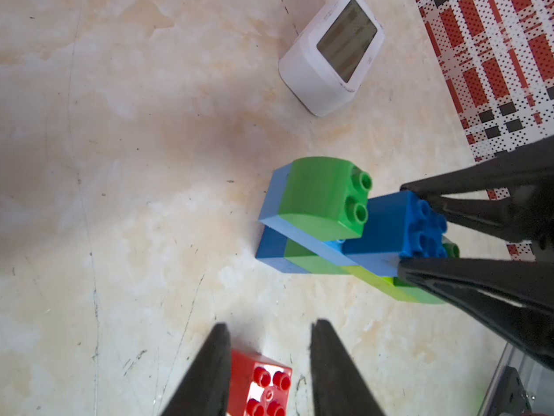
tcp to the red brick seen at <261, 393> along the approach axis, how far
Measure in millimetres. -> about 43 mm
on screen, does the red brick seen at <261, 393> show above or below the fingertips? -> below
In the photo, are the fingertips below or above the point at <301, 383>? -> above
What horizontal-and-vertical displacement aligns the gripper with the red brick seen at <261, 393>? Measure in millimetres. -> left by 5 mm and down by 110 mm
